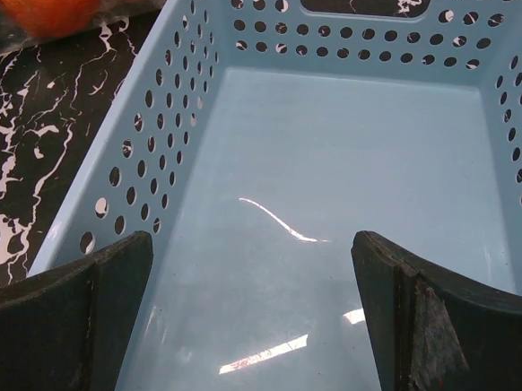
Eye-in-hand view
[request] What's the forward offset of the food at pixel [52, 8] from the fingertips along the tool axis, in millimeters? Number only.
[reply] 208
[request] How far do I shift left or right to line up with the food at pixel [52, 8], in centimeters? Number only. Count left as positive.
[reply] 15.9
